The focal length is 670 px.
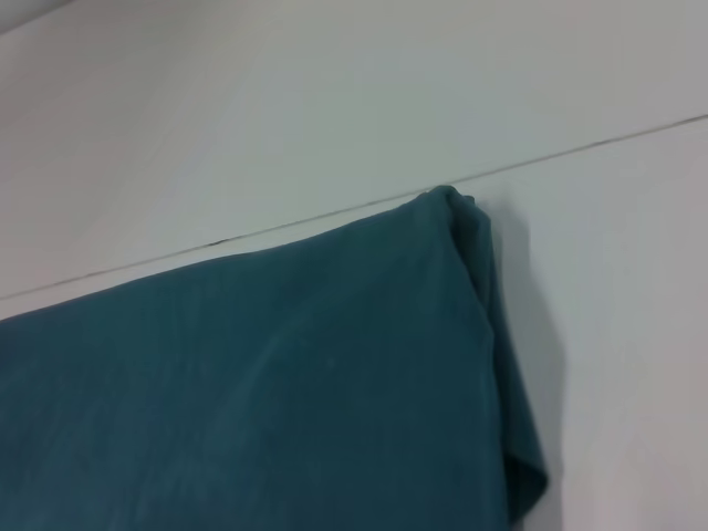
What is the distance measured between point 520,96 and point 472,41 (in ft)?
0.285

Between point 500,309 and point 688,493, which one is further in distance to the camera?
point 500,309

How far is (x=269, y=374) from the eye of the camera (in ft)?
1.163

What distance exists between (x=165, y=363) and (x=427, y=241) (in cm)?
17.2

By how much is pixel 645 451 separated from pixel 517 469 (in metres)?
0.048

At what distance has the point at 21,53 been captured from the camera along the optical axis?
37.53 inches

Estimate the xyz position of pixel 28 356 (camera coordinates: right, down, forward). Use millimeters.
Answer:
(-227, 61, 463)

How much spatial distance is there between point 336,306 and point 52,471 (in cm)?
18.5

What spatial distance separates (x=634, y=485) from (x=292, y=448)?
0.148m

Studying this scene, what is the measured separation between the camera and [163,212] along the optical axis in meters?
0.513

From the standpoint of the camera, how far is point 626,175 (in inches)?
13.47

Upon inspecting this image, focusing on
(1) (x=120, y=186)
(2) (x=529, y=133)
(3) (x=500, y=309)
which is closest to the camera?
(3) (x=500, y=309)

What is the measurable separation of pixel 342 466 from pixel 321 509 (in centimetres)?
2.0

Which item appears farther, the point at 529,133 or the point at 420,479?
the point at 529,133

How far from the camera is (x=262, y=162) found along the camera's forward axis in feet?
1.637

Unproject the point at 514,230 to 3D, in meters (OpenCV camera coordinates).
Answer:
(0.081, -0.020, 0.350)

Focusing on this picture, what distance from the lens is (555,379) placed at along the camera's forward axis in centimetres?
28.7

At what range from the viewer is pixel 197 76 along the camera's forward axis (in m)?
0.647

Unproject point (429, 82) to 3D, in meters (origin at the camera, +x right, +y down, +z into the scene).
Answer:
(0.049, -0.131, 0.473)

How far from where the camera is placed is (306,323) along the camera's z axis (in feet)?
1.206

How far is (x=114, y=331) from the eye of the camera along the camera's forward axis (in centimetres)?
43.8

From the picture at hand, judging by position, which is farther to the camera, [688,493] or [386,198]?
[386,198]

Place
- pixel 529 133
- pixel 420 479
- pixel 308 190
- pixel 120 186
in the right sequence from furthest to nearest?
pixel 120 186 > pixel 308 190 > pixel 529 133 > pixel 420 479
